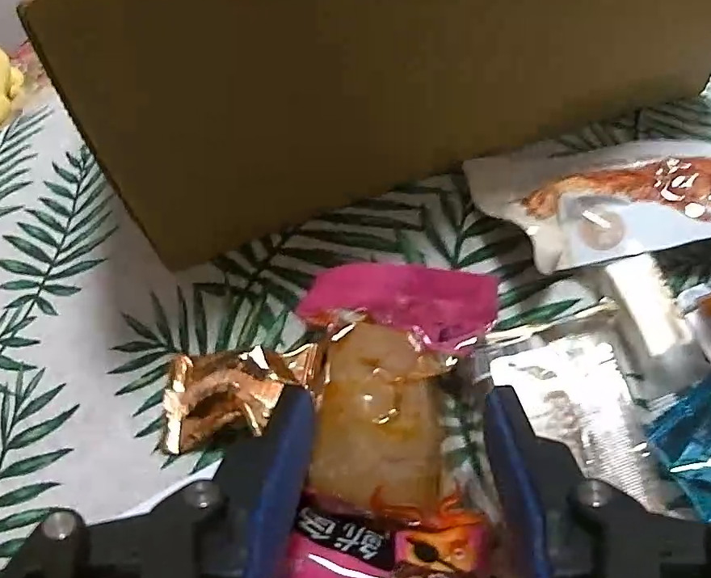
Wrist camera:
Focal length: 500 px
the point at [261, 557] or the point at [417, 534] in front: The point at [261, 557]
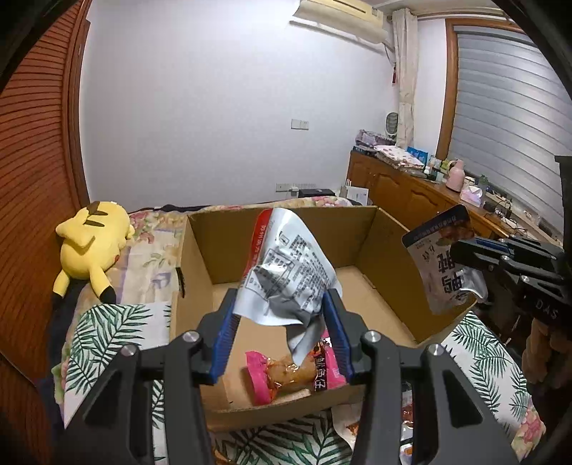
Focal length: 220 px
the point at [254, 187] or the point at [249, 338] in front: The point at [249, 338]
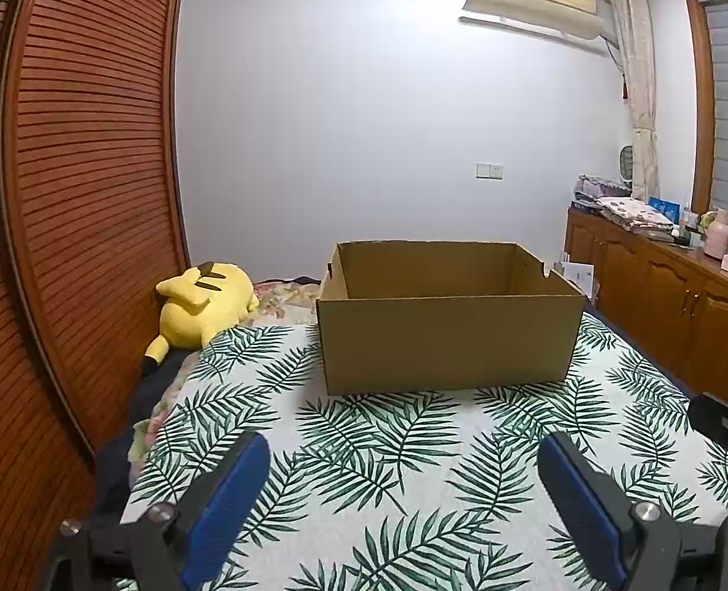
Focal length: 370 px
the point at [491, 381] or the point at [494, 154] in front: The point at [491, 381]
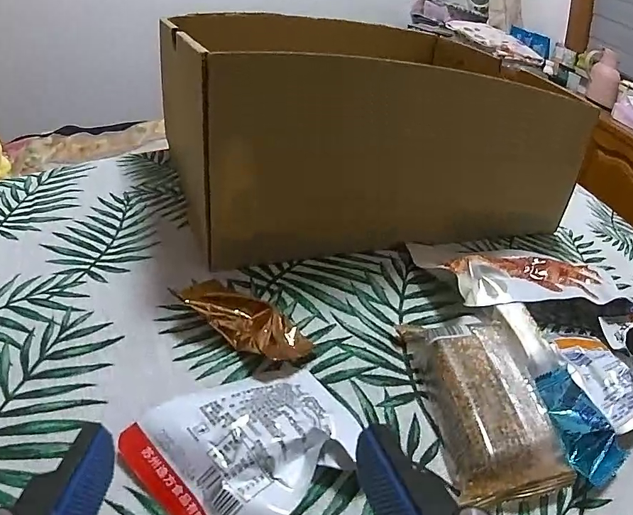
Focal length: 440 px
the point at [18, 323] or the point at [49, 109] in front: The point at [18, 323]
